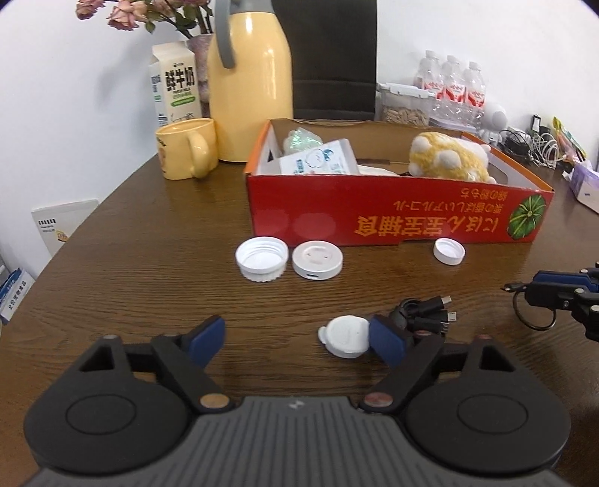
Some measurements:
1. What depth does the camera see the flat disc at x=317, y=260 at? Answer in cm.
The camera is 21.9 cm from the flat disc at x=317, y=260.
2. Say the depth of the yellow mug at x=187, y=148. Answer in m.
About 0.359 m from the camera.
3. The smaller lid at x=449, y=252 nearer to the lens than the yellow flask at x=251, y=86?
Yes.
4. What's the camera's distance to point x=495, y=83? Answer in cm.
About 51.8 cm from the camera.
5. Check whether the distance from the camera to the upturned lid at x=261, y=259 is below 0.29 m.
Yes.
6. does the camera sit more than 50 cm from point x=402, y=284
No.
